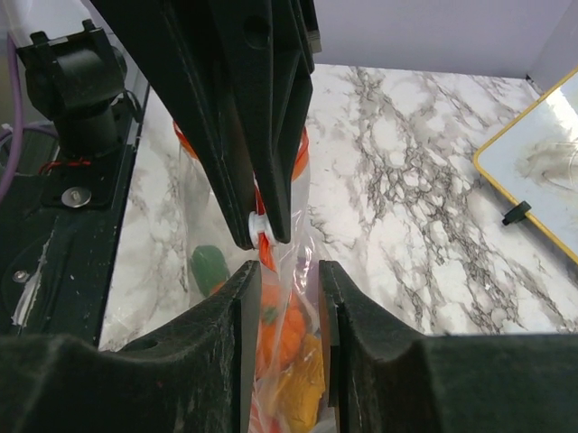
the point at (465, 185) z distance from camera (inches)	21
direct distance the point at (500, 151)–the point at (511, 113) (inches)	8
the point at (41, 197) vs the point at (223, 105) closest	point at (223, 105)
the point at (511, 113) camera distance (inches)	26
range the point at (41, 197) to the point at (236, 59) (inches)	16
closest between the point at (500, 151) and the point at (236, 59)	point at (236, 59)
the point at (427, 100) observed depth (inches)	26
